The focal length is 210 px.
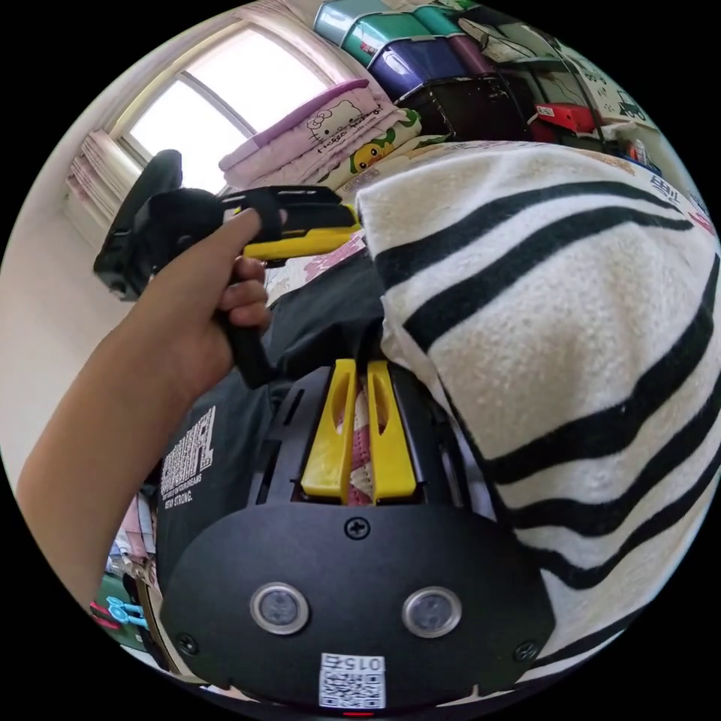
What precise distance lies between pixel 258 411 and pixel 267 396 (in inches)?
0.99

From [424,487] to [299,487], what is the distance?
4.0cm

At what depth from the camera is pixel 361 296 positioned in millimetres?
238

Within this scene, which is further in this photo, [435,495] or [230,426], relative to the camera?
[230,426]

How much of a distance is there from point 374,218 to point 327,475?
0.302ft

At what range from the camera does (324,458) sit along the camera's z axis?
69mm

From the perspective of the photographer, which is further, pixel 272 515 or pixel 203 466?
pixel 203 466

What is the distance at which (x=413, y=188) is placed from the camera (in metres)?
0.061

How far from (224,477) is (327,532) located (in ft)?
0.857

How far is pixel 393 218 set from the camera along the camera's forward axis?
64 millimetres

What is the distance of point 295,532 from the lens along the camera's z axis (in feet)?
0.139

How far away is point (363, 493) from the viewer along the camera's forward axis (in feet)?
0.466

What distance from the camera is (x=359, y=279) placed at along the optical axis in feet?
0.863

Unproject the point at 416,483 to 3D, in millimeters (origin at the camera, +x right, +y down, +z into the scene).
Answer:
(18, 38, 61)

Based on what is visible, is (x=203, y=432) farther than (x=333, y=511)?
Yes

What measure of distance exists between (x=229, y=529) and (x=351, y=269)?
1.029ft

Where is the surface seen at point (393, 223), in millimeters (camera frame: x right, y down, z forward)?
(11, -50, 64)

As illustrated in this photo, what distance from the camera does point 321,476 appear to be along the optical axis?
0.063 metres

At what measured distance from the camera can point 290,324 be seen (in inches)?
12.07

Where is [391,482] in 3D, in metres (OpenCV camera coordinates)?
(0.010, 0.037, 0.061)
